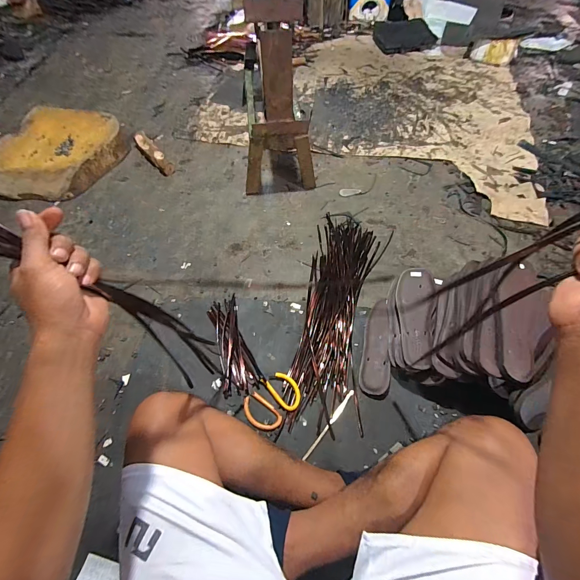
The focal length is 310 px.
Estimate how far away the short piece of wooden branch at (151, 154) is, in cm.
121.7
